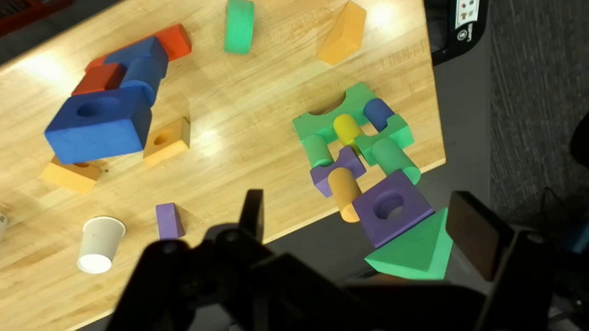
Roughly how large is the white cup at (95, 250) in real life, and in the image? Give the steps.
True size: about 11.1 cm
Edges: (86, 272), (109, 217)
Apparent size = sqrt((109 - 86)^2 + (272 - 217)^2) = 60 px
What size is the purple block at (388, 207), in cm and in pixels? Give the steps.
True size: about 7.5 cm
Edges: (362, 225), (417, 189)
Apparent size = sqrt((417 - 362)^2 + (225 - 189)^2) = 66 px
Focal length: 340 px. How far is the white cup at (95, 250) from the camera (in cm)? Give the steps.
Depth = focal length * true size / apparent size = 340 * 11.1 / 60 = 62.9 cm
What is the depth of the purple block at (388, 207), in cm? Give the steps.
Depth = focal length * true size / apparent size = 340 * 7.5 / 66 = 38.6 cm
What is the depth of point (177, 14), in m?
0.498
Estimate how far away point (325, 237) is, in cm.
240.5
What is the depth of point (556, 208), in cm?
289.1
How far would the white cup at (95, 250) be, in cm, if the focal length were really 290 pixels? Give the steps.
Depth = focal length * true size / apparent size = 290 * 11.1 / 60 = 53.6 cm
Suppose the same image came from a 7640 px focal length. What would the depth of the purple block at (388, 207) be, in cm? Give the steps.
Depth = focal length * true size / apparent size = 7640 * 7.5 / 66 = 868.2 cm
